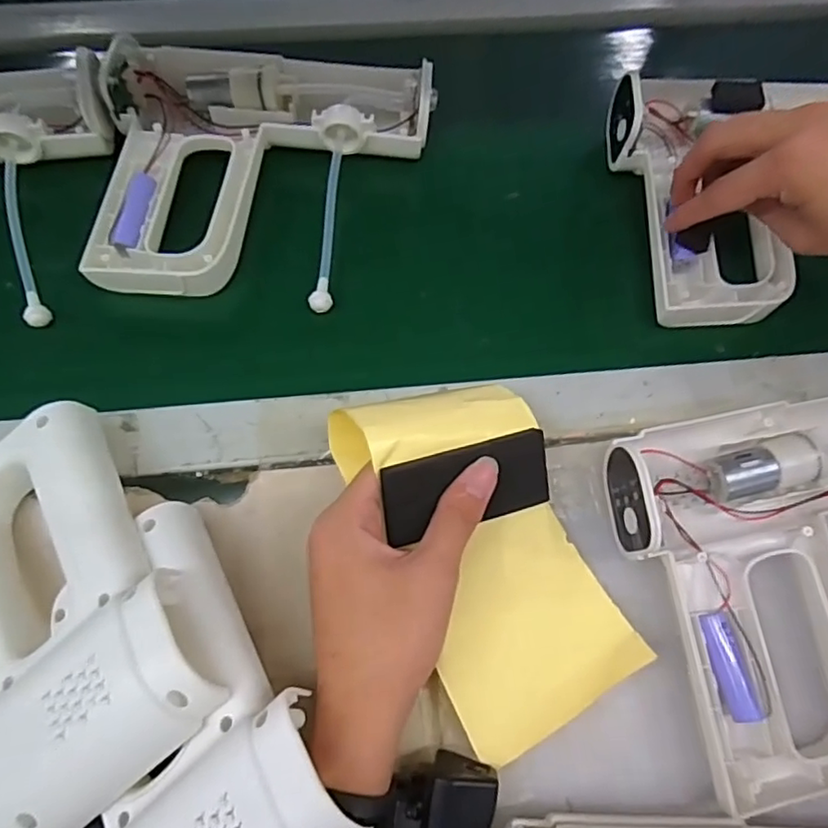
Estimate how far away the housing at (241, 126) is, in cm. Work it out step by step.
Opposite edges: (98, 75), (435, 107)
True size ~ 22.5 cm
Apparent size = sqrt((435 - 98)**2 + (107 - 75)**2) = 339 px
Focal length ~ 610 px
Depth = focal length * true size / apparent size = 610 * 22.5 / 339 = 40.5 cm
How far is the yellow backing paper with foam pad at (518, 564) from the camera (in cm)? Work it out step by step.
Opposite edges: (390, 400), (557, 731)
True size ~ 18.8 cm
Apparent size = sqrt((557 - 390)**2 + (731 - 400)**2) = 371 px
Depth = focal length * true size / apparent size = 610 * 18.8 / 371 = 30.9 cm
